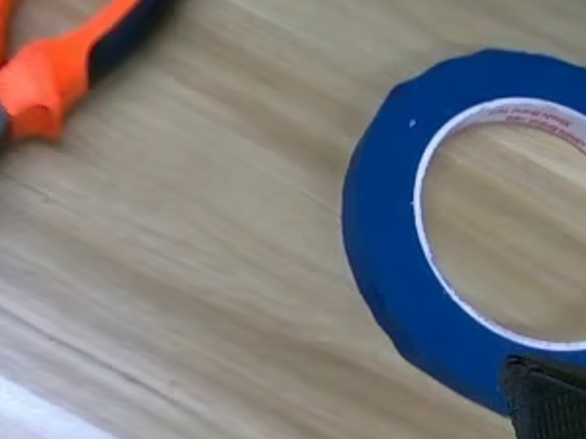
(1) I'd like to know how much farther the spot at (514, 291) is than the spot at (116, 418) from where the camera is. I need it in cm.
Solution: 5.1 cm
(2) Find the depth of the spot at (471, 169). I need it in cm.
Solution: 25.5 cm
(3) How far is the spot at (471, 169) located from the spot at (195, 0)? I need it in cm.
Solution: 10.0 cm
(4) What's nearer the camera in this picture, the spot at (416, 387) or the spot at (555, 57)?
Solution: the spot at (416, 387)
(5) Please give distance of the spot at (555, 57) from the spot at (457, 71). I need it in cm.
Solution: 4.4 cm
